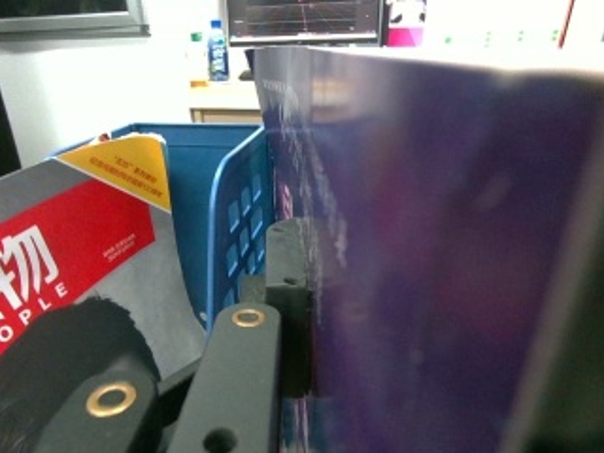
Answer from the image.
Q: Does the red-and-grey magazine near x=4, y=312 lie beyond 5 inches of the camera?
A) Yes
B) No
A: A
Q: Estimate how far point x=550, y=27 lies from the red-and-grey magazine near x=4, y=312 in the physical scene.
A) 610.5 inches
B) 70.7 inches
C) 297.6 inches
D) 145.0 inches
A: B
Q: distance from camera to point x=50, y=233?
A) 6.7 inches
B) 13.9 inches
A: A
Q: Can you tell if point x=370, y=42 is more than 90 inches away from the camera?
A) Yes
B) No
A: B
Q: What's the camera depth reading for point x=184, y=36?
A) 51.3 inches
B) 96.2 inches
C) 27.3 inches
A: A
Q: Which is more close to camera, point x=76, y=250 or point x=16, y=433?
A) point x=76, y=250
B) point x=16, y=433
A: B
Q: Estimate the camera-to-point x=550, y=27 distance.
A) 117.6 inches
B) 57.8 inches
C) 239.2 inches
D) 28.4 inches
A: B
